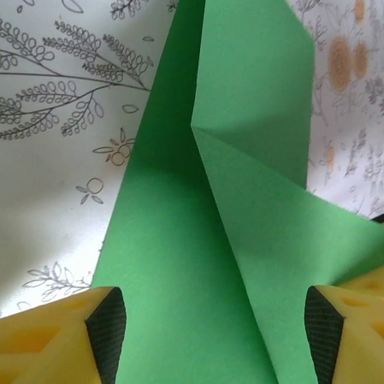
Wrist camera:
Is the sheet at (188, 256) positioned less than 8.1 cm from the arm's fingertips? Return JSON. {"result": true}
